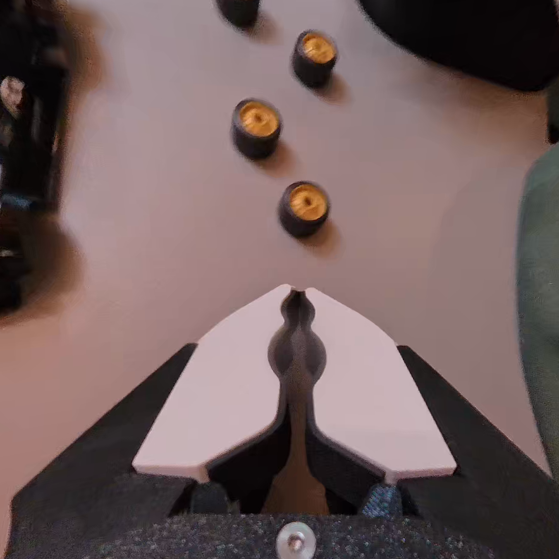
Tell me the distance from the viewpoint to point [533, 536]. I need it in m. 0.047m
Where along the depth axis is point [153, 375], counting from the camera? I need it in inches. 3.3in
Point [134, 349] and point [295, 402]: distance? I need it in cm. 7.2cm
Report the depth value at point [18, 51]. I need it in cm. 13.8cm
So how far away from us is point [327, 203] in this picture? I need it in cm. 16.4cm
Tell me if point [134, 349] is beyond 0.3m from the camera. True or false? False
